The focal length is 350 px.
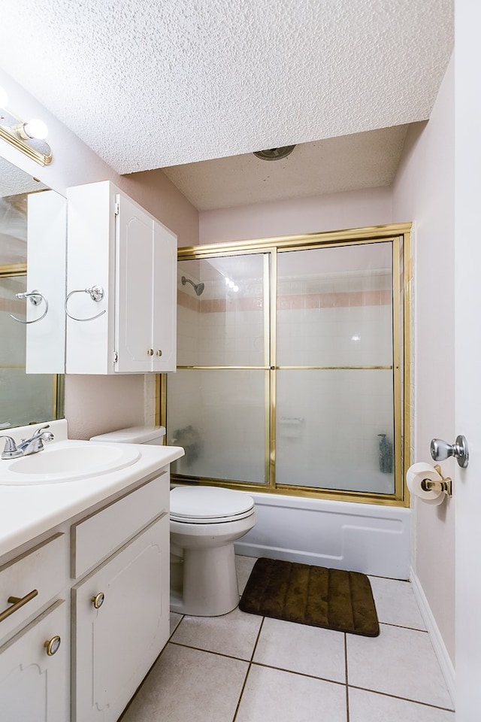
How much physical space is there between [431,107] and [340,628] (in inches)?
88.4

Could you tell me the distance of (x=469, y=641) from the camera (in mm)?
607

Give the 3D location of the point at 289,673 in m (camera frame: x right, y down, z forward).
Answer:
(0.18, 1.16, 1.31)

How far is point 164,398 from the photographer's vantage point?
2400mm

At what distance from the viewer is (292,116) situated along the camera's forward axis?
5.04 feet

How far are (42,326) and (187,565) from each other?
125 centimetres

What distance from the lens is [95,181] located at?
5.77 feet

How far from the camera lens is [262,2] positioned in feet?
3.47

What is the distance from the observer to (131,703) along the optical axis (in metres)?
1.19

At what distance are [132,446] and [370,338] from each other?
1.46 metres

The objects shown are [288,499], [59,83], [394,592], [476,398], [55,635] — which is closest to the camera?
[476,398]

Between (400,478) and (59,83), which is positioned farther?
(400,478)

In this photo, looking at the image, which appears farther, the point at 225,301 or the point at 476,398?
the point at 225,301

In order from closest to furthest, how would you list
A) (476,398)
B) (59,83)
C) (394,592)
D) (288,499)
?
(476,398)
(59,83)
(394,592)
(288,499)

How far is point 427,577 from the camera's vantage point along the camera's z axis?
1582 millimetres

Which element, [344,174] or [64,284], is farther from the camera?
[344,174]

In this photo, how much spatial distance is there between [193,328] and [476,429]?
197 cm

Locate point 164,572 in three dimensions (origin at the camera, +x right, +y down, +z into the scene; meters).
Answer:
(-0.27, 0.76, 1.27)

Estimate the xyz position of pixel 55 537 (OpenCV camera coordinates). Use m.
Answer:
(-0.42, 0.40, 0.81)

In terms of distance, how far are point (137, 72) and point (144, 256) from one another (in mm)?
713

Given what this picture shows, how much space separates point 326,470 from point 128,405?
1.24 m

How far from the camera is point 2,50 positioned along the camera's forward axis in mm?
1221

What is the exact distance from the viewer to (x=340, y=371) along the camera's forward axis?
214 centimetres
